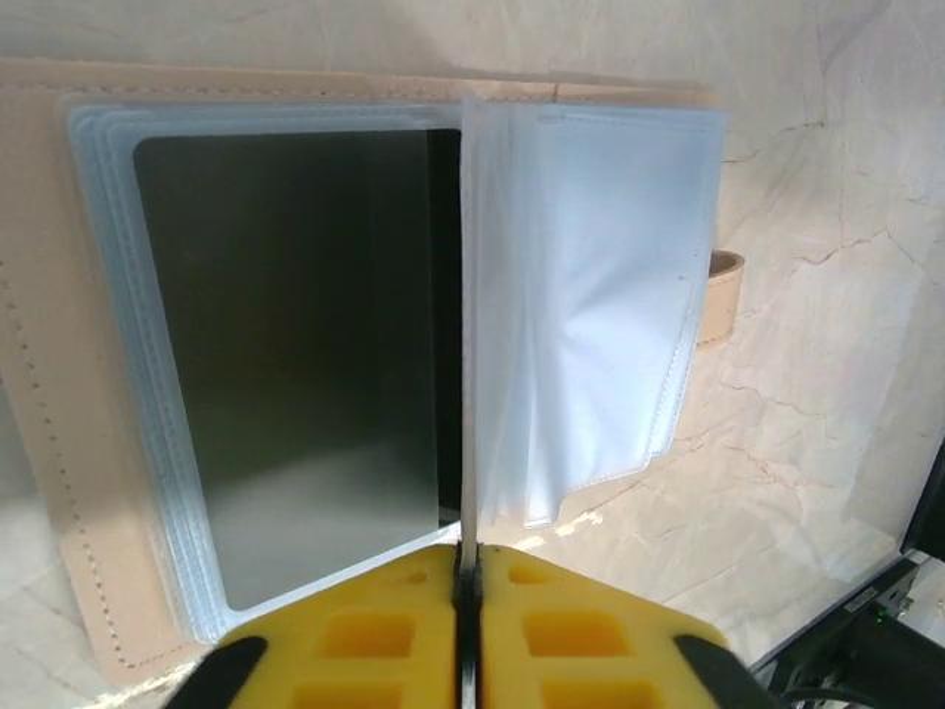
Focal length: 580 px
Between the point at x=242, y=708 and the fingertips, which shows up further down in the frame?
The point at x=242, y=708 is further down in the frame.
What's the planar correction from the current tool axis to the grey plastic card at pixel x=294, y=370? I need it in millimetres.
Go 32mm left and 23mm up.
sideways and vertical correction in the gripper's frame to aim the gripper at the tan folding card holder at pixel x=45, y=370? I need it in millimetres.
You'd move 64mm left and 32mm up.
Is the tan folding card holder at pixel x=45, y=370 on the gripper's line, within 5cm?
no
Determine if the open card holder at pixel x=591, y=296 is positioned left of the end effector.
no
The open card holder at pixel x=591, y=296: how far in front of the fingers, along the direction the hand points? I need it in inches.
Around 2in to go.
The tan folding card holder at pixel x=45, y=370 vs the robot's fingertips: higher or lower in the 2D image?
In the 2D image, the tan folding card holder at pixel x=45, y=370 appears higher than the robot's fingertips.
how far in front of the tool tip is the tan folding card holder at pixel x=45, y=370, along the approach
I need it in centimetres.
Approx. 1cm.
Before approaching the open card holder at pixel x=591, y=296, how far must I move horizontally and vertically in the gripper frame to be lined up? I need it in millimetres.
It's 29mm right and 26mm up in the gripper's frame.
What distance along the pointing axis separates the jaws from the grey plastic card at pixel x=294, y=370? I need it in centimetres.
3cm or so.
